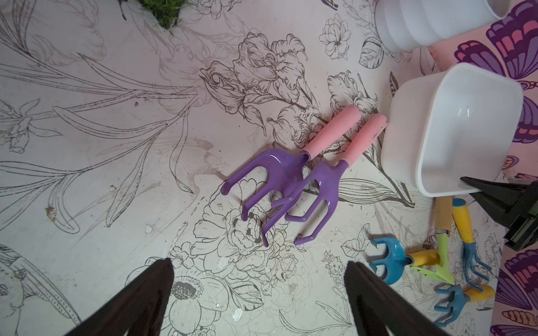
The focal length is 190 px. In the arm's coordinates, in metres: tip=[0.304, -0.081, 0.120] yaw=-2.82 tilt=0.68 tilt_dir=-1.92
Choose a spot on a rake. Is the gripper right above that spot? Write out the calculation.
Rake: at (439, 261)
Spot straight below the gripper: (212, 222)
Gap right in the picture ≈ 0.378 m
Gap up in the picture ≈ -0.097 m
Picture right, in the arm's axes = (cos(yaw), sin(yaw)) = (cos(-2.82), sin(-2.82)) = (-0.949, -0.316)
Picture up, in the arm's axes = (-sin(yaw), cos(yaw)) = (0.316, -0.949)
Move = gap right × picture right + gap up × picture up = 0.378 × (-0.949, -0.316) + (-0.097) × (0.316, -0.949) = (-0.389, -0.027) m
Target = tip + move = (0.304, -0.081) + (-0.389, -0.027) = (-0.085, -0.108) m
Distance to move = √((-0.389)² + (-0.027)²) = 0.390 m
Lined up (within 0.02 m)? 0.390 ≥ 0.02, so no
